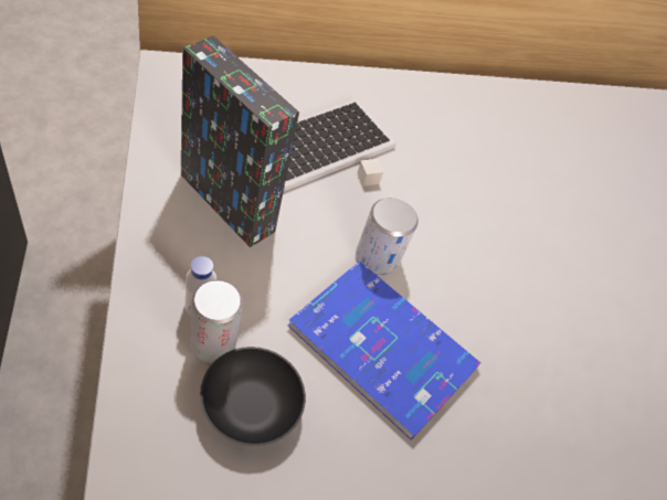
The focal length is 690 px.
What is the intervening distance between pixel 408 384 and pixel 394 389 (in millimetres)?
21

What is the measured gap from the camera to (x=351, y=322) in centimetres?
102.4

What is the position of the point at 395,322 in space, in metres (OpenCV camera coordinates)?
(0.092, 0.109, 1.039)

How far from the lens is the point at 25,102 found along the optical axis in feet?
6.836

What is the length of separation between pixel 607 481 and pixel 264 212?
609mm

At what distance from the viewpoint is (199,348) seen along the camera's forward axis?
929 millimetres

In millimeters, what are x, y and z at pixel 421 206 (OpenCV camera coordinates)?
(151, -75, 1209)

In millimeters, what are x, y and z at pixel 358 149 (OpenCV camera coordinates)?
(44, -180, 1239)

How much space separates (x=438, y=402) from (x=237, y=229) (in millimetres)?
402

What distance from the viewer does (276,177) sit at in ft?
3.239

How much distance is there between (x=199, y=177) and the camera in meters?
1.099

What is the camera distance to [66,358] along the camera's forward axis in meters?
1.625

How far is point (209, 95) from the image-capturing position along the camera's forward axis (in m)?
0.949

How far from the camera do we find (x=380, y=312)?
3.424ft

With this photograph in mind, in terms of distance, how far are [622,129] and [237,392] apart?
38.20 inches

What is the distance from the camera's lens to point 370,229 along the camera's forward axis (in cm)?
104.1

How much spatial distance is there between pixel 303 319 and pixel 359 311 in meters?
0.088

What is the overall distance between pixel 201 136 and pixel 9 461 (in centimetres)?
92.6
